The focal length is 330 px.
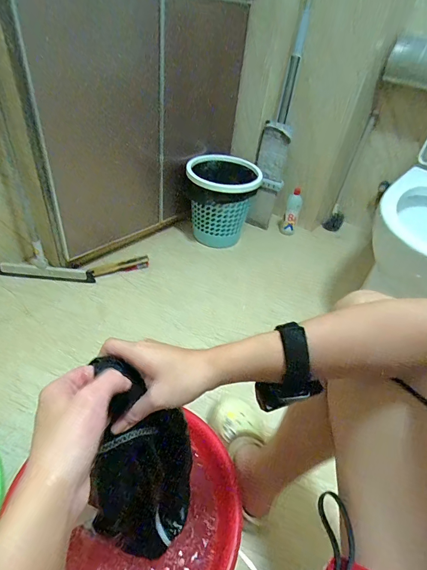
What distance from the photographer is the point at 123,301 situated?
100.2 cm

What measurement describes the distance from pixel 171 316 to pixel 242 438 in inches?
17.00

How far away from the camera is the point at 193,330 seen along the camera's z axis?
3.219 feet

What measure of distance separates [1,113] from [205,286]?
0.724 metres

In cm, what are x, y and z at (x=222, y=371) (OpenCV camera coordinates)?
(0.9, 8.2, 31.4)

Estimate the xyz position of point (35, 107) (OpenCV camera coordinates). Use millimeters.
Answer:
(-408, -406, 760)

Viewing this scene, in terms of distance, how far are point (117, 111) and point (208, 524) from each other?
1.084 m

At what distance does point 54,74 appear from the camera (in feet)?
3.038

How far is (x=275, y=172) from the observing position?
1251 mm

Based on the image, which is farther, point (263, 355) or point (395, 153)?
point (395, 153)

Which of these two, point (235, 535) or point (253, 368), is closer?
point (253, 368)

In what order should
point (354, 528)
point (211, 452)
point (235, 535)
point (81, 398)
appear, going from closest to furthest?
point (81, 398) → point (354, 528) → point (235, 535) → point (211, 452)

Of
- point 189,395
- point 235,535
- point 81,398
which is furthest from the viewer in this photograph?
point 235,535

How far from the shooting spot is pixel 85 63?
90.5 cm

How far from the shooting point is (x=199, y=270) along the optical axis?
118.5 centimetres

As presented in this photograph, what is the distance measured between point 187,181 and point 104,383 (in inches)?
38.06

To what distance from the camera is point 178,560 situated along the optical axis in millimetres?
525

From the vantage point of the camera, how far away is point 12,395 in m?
0.772

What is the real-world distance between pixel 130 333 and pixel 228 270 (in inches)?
17.75

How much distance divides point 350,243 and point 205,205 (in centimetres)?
69.5

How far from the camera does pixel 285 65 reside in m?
1.107

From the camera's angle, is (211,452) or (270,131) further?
(270,131)

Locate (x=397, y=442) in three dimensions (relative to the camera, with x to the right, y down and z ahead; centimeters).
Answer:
(19.8, 17.0, 35.6)
